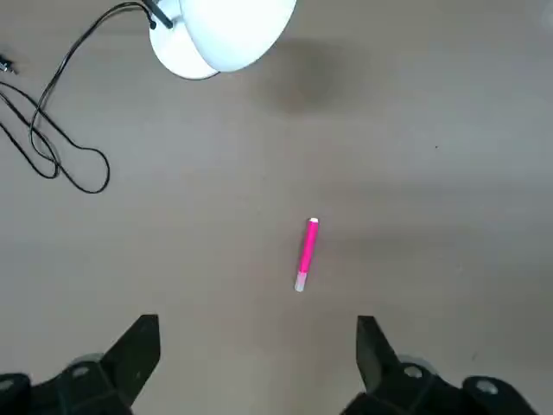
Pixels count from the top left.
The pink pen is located 429mm from the end effector's fingertips.
